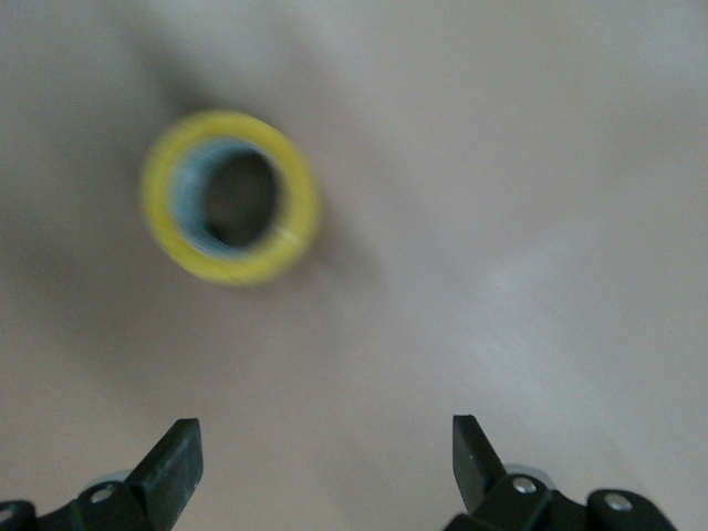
<question>Can you tell how far the tape is from the camera in mm?</question>
<answer>323</answer>
